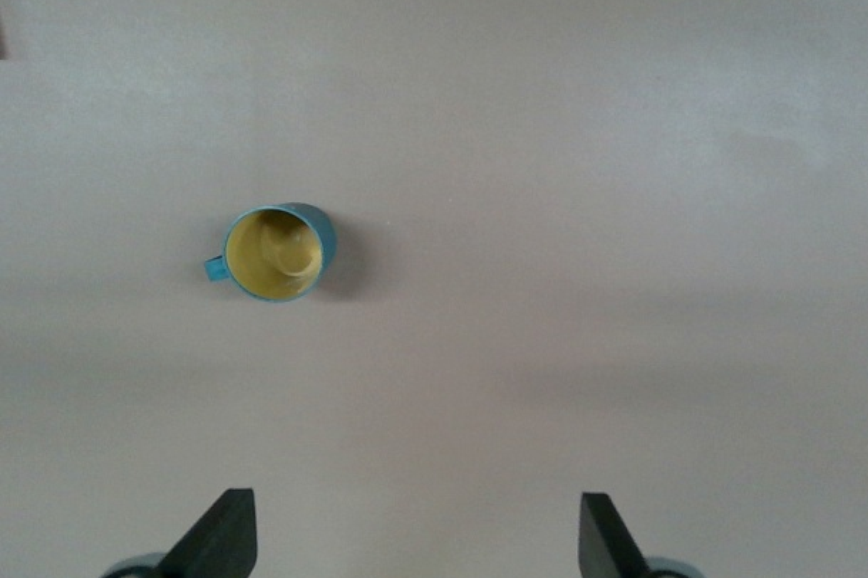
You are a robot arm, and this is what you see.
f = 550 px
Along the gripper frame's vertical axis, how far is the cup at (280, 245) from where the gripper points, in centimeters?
up 7.3 cm
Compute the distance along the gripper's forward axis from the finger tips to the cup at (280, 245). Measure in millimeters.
398 mm
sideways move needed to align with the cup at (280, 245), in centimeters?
left 16.5 cm
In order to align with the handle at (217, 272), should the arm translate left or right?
left
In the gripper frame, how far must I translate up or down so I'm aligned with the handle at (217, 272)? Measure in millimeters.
up 50 mm
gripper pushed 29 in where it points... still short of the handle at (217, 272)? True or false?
false
